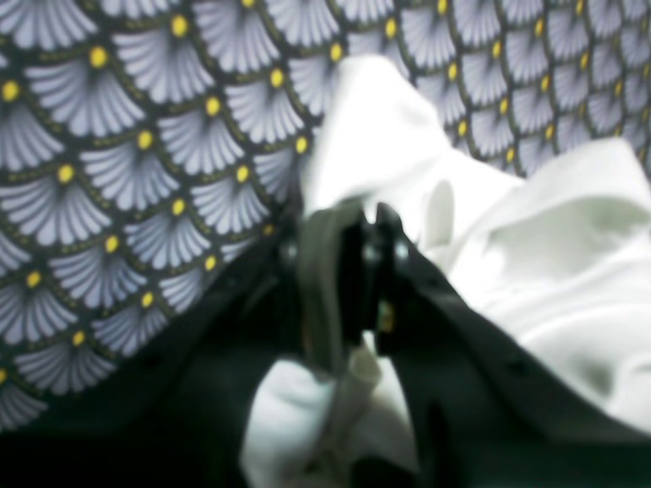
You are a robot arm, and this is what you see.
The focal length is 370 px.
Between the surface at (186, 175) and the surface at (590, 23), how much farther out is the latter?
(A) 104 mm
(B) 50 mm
B
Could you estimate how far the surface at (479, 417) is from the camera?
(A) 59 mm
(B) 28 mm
A
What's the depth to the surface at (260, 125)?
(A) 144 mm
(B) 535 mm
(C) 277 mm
A
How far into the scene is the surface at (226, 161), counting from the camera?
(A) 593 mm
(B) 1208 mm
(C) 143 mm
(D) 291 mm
C
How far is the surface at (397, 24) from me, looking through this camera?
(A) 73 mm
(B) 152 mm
B
